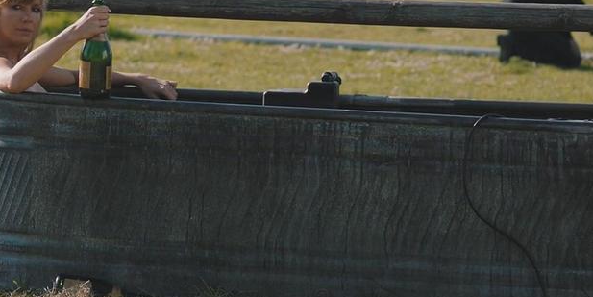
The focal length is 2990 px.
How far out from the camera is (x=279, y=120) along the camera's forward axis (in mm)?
10281

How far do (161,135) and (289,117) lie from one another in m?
0.51

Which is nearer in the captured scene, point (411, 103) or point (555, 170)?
point (555, 170)

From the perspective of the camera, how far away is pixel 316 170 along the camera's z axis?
1027 cm

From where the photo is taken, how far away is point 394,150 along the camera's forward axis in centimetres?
1014

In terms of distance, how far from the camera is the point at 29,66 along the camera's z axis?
34.6ft

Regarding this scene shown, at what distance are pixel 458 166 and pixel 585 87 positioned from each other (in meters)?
15.8

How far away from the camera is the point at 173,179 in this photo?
10.5 metres

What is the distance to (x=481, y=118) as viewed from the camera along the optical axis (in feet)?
32.9

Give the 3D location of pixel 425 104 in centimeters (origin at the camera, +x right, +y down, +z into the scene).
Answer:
(51, -17, 1182)

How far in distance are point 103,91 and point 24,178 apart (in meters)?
0.46

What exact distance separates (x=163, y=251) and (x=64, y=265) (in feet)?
1.30

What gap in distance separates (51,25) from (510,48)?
5.76m

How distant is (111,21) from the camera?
37748 mm

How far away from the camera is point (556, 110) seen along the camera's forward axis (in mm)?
11794

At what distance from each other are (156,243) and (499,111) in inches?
74.3

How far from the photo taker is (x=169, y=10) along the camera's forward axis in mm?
12123

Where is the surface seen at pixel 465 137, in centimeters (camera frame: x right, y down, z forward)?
(57, -4, 1004)

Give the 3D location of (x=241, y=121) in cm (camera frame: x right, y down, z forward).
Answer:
(-19, -9, 1034)
